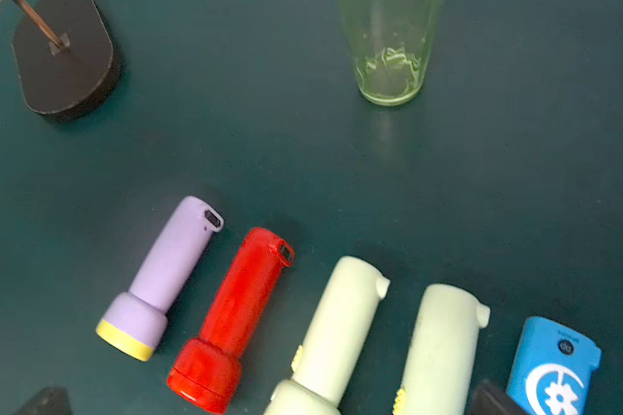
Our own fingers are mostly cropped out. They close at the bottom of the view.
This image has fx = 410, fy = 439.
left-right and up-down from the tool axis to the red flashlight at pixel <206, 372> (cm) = 3.8 left, 14.4 down
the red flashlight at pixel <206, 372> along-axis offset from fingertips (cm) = 12.9
